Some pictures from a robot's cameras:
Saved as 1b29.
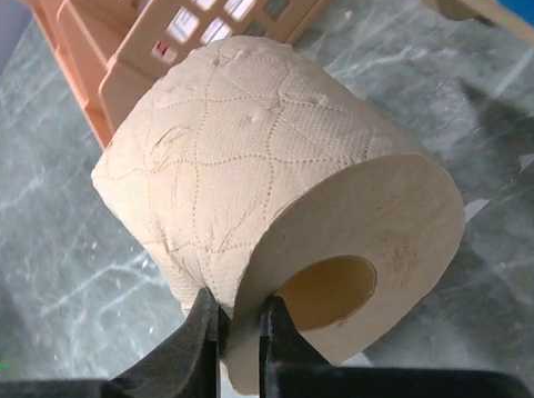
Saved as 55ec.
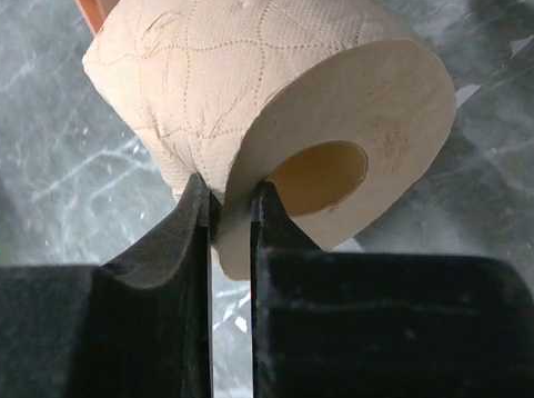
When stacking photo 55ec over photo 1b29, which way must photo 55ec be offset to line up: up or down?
down

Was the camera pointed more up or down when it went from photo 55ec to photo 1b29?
up

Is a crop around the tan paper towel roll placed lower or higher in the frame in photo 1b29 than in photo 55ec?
lower

